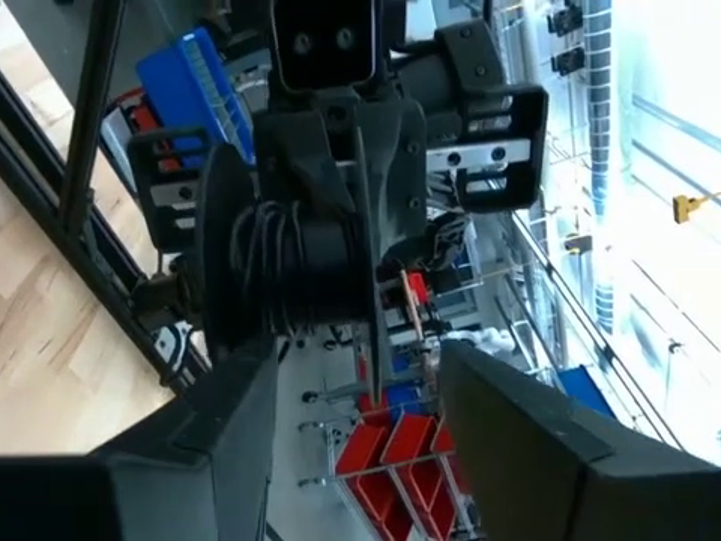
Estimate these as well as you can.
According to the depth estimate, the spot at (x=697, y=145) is 3.46m from the camera.
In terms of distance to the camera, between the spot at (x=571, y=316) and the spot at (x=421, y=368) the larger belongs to the spot at (x=571, y=316).
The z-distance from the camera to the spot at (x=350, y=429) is 3.52m.
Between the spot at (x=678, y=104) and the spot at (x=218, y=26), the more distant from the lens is the spot at (x=678, y=104).
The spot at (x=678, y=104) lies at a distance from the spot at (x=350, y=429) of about 3.21m.
